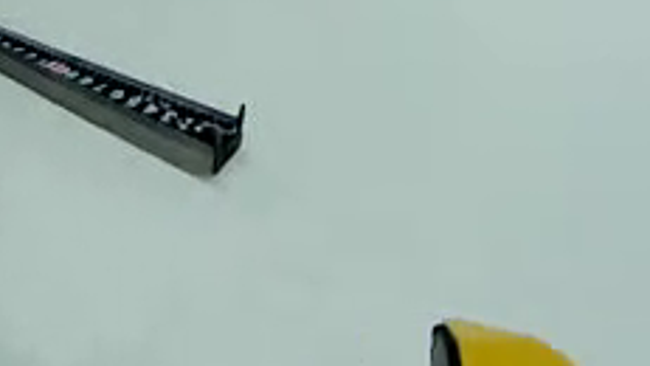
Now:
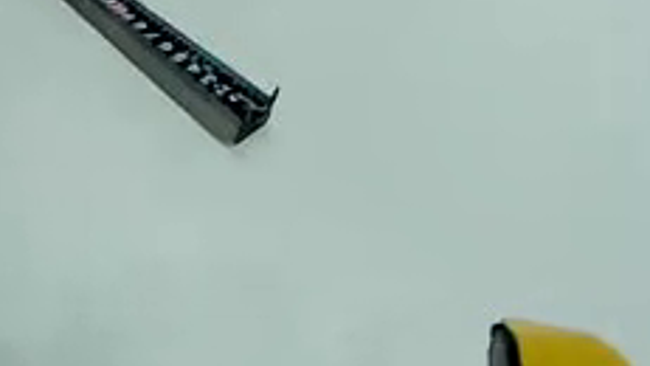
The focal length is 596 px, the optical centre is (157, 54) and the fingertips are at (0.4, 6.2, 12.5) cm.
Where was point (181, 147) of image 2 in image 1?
[154, 190]
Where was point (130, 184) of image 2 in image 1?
[110, 240]
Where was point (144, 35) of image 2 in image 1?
[93, 88]
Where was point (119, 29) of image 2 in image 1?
[65, 89]
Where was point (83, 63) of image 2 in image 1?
[36, 131]
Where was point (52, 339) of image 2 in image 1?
out of view
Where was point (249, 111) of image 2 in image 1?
[219, 137]
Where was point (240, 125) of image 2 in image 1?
[214, 153]
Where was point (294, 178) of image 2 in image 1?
[274, 195]
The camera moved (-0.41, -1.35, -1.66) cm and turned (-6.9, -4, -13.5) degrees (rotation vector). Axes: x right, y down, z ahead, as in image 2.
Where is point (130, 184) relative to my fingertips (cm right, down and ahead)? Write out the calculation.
In image 1: (110, 240)
Lens distortion: too large to triangulate
Depth by eye: about 25.8 cm
Right of the camera = (x - centre x) * depth / focal length = (130 - 157) * 25.8 / 596 = -1.2 cm
Down from the camera = (y - centre y) * depth / focal length = (184 - 54) * 25.8 / 596 = 5.6 cm
From the fingertips = (right, down, depth) - fingertips = (-1.2, 5.6, 25.8) - (0.4, 6.2, 12.5) = (-1.6, -0.6, 13.3) cm
If I closed now, would that point be between the fingertips? no
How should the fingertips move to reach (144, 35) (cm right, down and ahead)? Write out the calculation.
In image 1: (93, 88)
Lens distortion: small
Corrected for the turn = (93, 88) rotated by (6.9, 4, 13.5) degrees = (137, 6)
Disparity in y = 6 - 35 = -29 px
Pixels from centre = 6 - 54 = -48 px
Depth = (focal length * move down - pixels from centre * move ahead) / disparity = (596 * (-1.35) - (-48) * (-1.66)) / (-29) = (-804.6 - 79.68) / (-29) = -884.28 / (-29) = 30.5 cm
Right of the camera = (x - centre x) * depth / focal length = (144 - 157) * 30.5 / 596 = -0.7 cm
Down from the camera = (y - centre y) * depth / focal length = (35 - 54) * 30.5 / 596 = -1.0 cm
From the fingertips = (right, down, depth) - fingertips = (-0.7, -1.0, 30.5) - (0.4, 6.2, 12.5) = (-1.1, -7.2, 18.0) cm
If I closed now, would that point be between the fingertips? no
